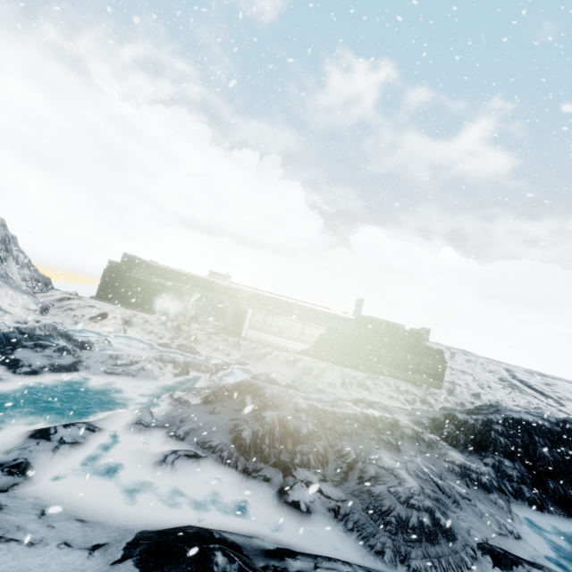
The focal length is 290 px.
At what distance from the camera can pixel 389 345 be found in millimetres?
25906

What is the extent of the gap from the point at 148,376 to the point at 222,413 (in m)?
4.85

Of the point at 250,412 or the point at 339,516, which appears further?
the point at 250,412

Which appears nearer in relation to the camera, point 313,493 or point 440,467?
point 313,493

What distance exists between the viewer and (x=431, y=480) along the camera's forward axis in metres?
9.05

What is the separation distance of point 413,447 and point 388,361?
15533 mm

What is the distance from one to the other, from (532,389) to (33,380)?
50.1 metres

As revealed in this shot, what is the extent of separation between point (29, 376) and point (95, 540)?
7.89 metres

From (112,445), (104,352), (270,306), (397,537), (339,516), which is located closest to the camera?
(397,537)

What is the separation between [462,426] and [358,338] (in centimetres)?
1225

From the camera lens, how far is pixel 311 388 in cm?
1828

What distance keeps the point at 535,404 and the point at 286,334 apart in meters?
28.7

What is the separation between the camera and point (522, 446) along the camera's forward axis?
41.7 feet

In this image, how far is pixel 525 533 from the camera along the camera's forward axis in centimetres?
864

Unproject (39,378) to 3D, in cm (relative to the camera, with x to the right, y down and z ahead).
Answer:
(-866, 325, 1005)

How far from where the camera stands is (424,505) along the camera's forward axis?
23.3 ft

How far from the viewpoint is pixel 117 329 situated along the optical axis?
63.2 feet

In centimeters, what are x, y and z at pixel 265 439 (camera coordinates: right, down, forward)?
(-60, 457, 853)

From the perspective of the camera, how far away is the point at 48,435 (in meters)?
6.89

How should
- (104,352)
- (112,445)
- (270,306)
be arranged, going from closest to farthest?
(112,445)
(104,352)
(270,306)

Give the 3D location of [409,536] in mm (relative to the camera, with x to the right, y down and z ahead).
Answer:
(2785, 5639, 6434)

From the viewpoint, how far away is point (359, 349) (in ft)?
84.3

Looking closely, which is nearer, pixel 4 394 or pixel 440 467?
pixel 4 394
